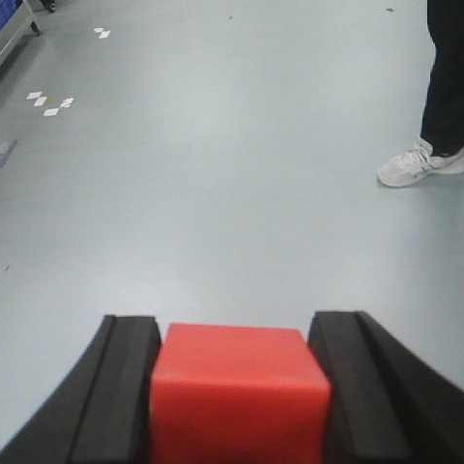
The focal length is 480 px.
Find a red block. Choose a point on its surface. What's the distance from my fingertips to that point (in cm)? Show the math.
Where the fingertips would meet: at (233, 335), depth ≈ 12.0 cm
Red block: at (241, 393), depth ≈ 9.0 cm
Forward = object depth - fingertip depth = 9.0 - 12.0 = -3.0 cm
Right of the fingertips ≈ 0.1 cm
Down from the fingertips ≈ 0.3 cm
Distance = sqrt(forward^2 + right^2 + down^2) = sqrt((-3.0)^2 + 0.1^2 + 0.3^2) = 3.0 cm
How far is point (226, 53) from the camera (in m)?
2.565
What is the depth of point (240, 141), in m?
1.761
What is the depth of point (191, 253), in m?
1.300
